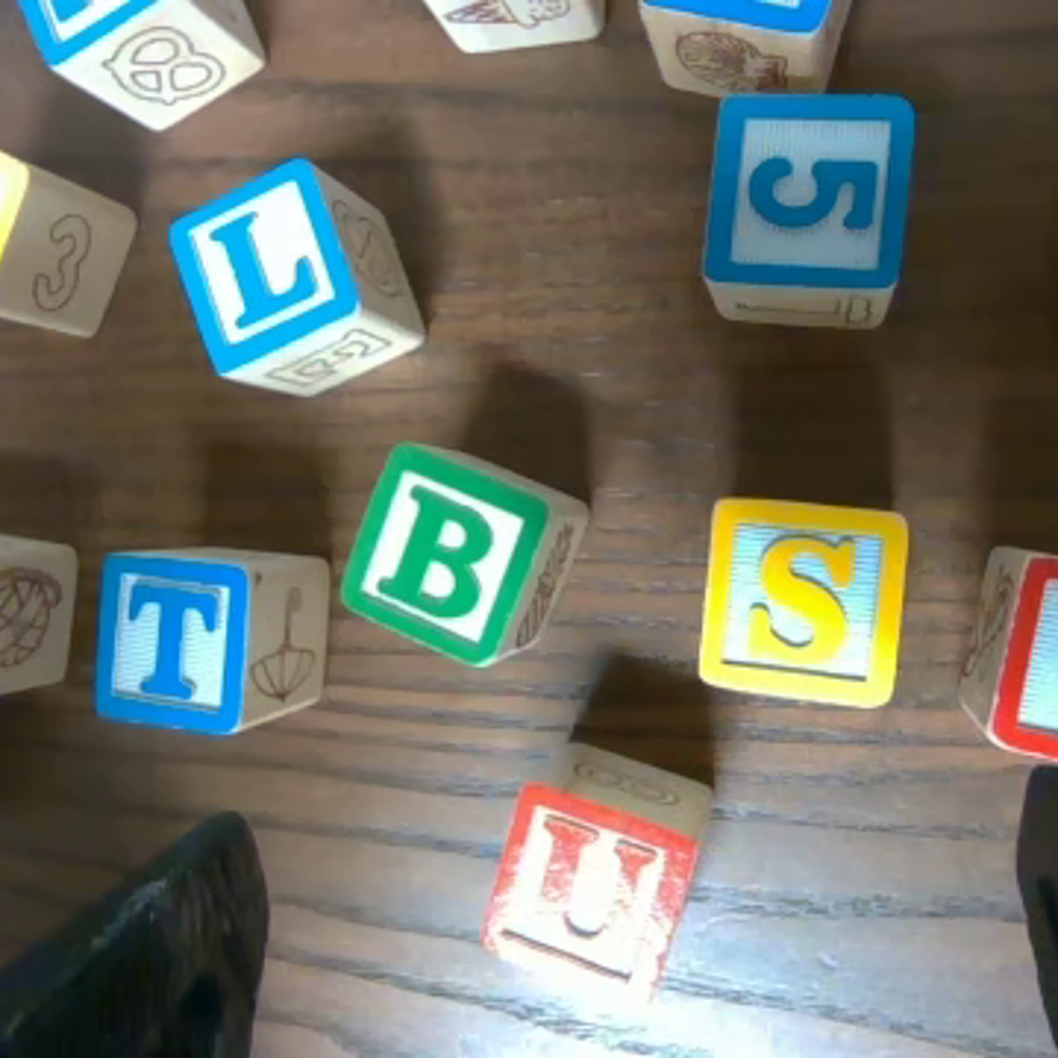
Please compute the straight-line distance between the blue block located at (171, 615) and the yellow block located at (806, 577). (in millimeters) No need to be exact. Tell me briefly.
Estimated: 111 millimeters.
narrower than 59 millimeters, the yellow block located at (806, 577)? True or false?
true
